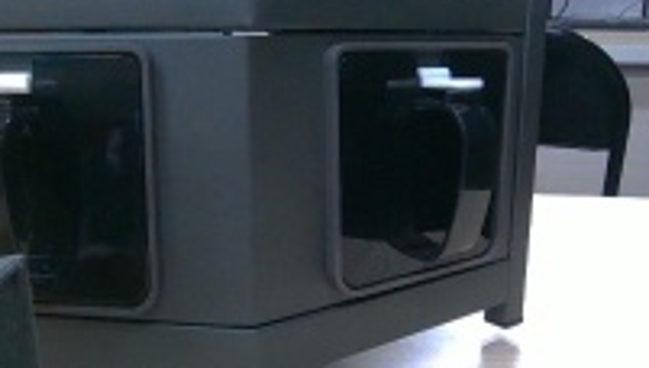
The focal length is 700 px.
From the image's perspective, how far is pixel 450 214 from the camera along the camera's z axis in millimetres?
229

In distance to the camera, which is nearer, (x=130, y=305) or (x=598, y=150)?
(x=130, y=305)

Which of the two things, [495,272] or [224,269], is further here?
[495,272]

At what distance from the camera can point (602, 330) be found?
320 mm

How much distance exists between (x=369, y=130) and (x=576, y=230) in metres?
0.320

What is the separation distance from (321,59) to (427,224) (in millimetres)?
66

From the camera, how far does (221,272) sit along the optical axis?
209 mm

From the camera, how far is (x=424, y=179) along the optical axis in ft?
0.767

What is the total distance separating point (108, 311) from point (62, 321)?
19mm

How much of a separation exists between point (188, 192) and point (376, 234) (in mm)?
65

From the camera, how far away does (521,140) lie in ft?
0.903

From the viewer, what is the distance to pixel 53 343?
22.5cm

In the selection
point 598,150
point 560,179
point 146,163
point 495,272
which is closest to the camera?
point 146,163

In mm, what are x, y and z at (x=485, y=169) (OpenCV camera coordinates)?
(52, -4, 231)

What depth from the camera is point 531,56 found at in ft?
0.892

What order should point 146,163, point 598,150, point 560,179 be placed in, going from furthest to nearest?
point 560,179 > point 598,150 > point 146,163

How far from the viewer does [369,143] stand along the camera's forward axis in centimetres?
22.7

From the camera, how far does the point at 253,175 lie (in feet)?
0.665

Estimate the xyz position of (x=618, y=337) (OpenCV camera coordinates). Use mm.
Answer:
(130, 69, 312)

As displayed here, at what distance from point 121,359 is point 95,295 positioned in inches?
0.91

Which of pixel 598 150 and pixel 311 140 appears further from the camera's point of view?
pixel 598 150

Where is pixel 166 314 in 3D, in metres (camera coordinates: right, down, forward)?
(-0.050, 0.041, 0.217)

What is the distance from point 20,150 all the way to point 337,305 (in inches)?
4.29
